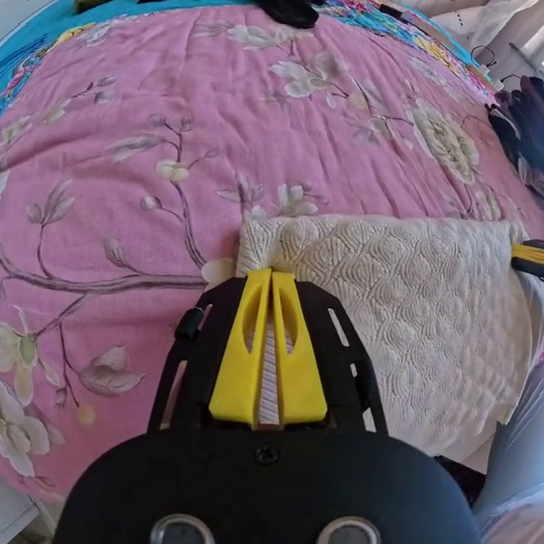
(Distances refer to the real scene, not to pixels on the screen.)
<question>Point x=157, y=305 to point x=188, y=264, how far?</question>
<answer>0.036 metres.</answer>
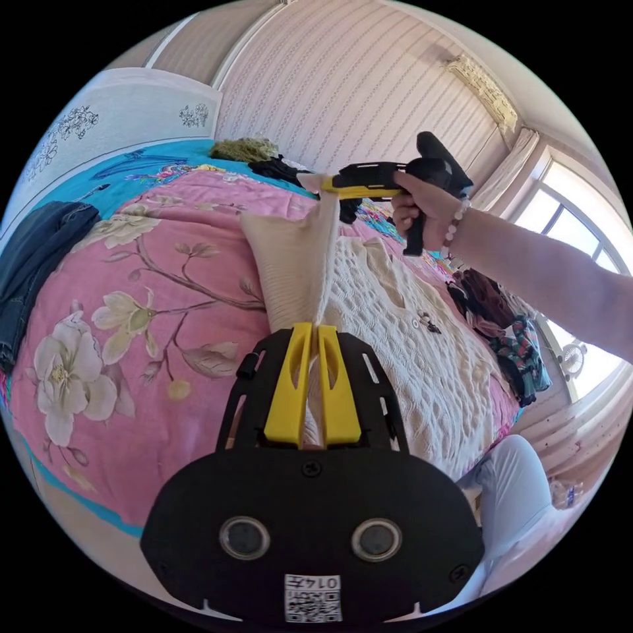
<question>Point x=297, y=198 to point x=298, y=204, how far?</question>
<answer>0.082 metres.</answer>
